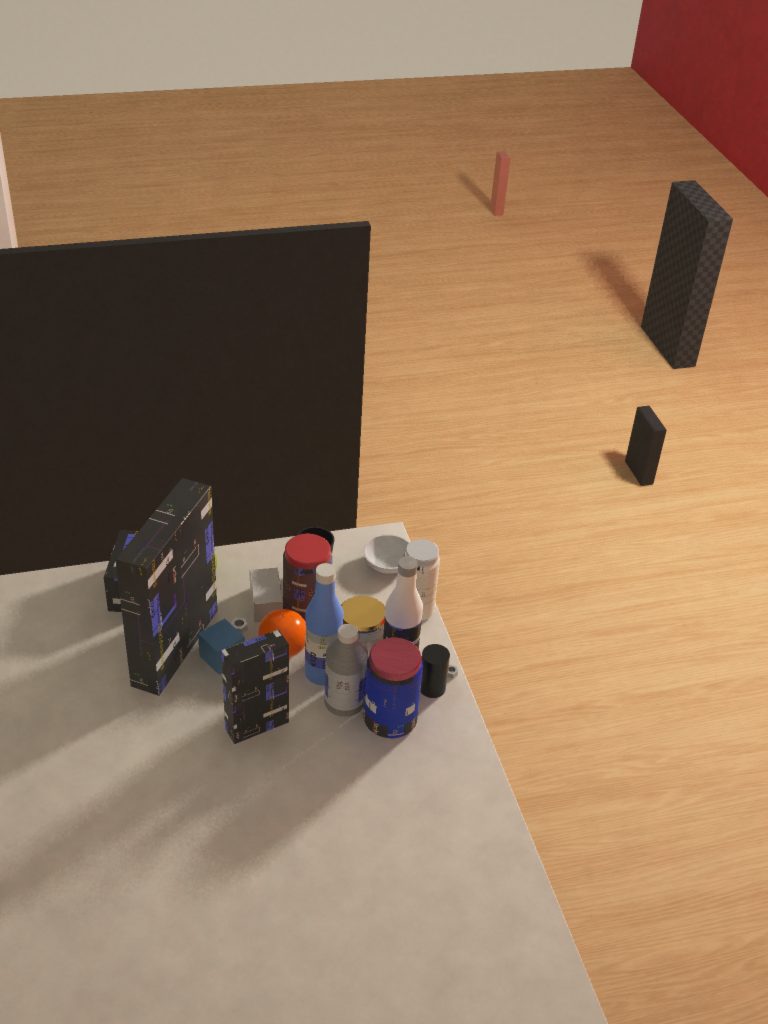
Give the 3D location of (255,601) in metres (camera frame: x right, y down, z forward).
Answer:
(-0.218, 0.152, 2.107)

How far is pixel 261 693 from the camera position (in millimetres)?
1888

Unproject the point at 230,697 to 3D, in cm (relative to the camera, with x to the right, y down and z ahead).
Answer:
(-23.1, 27.9, 186.8)

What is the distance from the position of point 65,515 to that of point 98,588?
0.47m

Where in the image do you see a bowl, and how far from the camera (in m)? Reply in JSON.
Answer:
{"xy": [385, 552], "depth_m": 2.278}

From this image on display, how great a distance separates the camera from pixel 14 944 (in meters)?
1.66

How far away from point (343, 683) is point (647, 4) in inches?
216.53

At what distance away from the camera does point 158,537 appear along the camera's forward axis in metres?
1.87

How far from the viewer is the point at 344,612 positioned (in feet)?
6.93

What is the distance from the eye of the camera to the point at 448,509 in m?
3.78

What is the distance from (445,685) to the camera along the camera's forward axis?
2.02 metres

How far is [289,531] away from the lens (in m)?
2.79

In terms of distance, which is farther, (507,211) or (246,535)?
(507,211)

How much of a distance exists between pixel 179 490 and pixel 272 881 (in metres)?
0.61

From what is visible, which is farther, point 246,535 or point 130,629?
point 246,535

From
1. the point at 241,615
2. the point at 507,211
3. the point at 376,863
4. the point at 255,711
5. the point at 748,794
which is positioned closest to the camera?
the point at 376,863

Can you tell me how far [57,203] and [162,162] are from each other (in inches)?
22.60

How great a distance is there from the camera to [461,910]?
1.73 meters
